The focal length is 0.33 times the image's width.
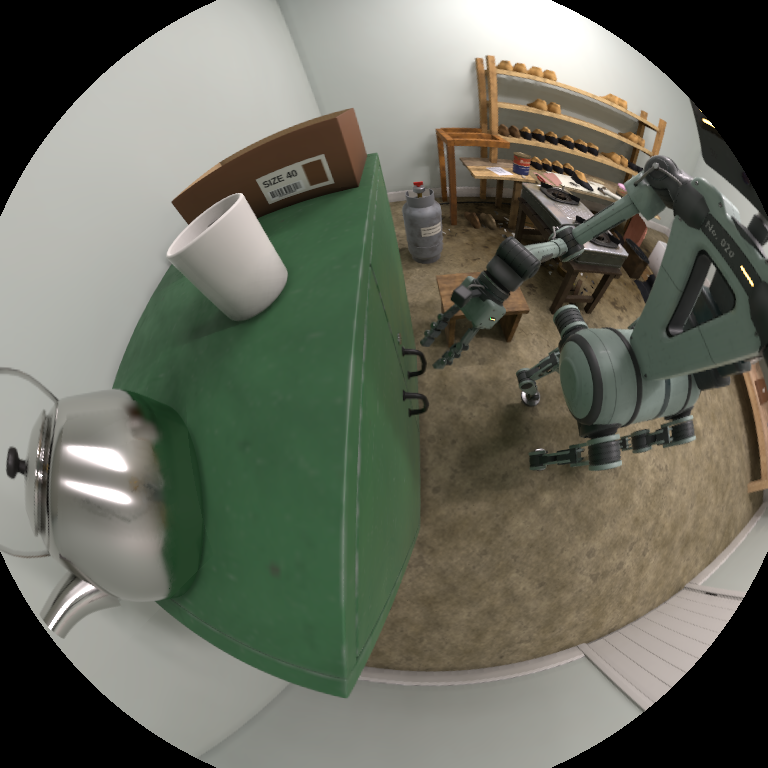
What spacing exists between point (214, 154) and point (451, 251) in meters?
1.408

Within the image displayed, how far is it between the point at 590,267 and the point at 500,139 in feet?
3.332

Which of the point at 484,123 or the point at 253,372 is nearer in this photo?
the point at 253,372

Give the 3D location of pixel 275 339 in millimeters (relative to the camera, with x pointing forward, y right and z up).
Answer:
(188, -87, 36)

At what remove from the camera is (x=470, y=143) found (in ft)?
3.104

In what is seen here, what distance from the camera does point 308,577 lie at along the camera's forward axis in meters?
0.114

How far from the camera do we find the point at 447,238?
4.912ft

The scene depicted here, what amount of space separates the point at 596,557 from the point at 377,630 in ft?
3.841

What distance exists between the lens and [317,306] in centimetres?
19.3

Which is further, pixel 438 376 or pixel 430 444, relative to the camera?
pixel 438 376

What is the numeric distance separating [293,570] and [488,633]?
3.793ft

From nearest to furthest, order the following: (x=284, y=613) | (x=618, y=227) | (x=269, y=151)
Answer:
1. (x=284, y=613)
2. (x=269, y=151)
3. (x=618, y=227)

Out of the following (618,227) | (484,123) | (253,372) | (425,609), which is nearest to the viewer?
(253,372)

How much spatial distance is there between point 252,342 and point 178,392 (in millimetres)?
103

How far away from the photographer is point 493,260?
352 millimetres

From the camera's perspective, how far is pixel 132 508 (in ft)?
0.276

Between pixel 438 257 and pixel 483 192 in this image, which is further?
pixel 483 192

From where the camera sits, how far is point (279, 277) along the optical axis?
7.85 inches

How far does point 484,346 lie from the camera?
1131 mm

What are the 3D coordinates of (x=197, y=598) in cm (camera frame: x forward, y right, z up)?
(11.0, -15.2, -17.5)

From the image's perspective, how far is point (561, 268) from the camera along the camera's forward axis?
1183 mm

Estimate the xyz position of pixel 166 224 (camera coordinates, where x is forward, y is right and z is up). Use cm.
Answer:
(33.7, -49.5, 36.3)

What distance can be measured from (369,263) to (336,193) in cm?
17.3
